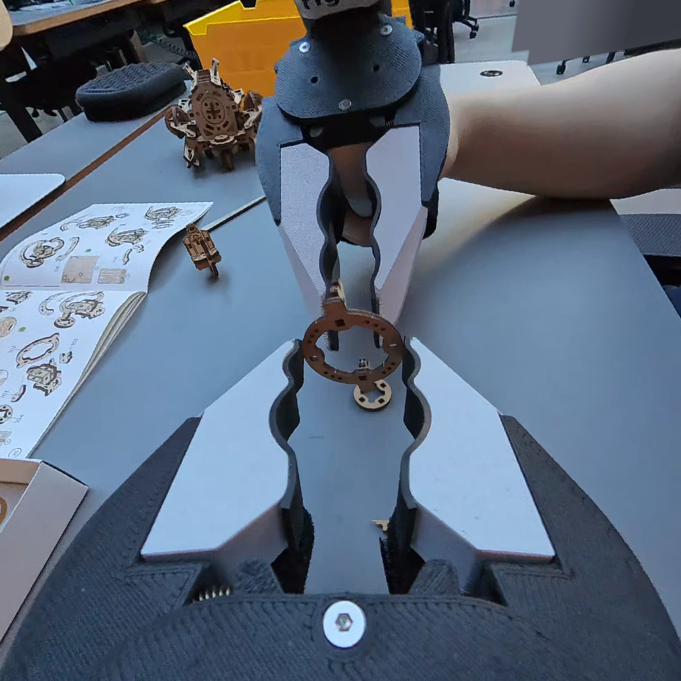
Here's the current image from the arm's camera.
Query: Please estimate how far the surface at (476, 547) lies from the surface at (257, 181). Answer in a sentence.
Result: Between the surface at (476, 547) and the surface at (257, 181), the distance is 437mm.
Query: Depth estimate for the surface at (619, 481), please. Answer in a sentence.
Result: The camera's distance to the surface at (619, 481) comes out to 157mm.
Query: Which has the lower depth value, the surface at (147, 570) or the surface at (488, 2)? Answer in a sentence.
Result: Of the surface at (147, 570) and the surface at (488, 2), the camera is closer to the surface at (147, 570).
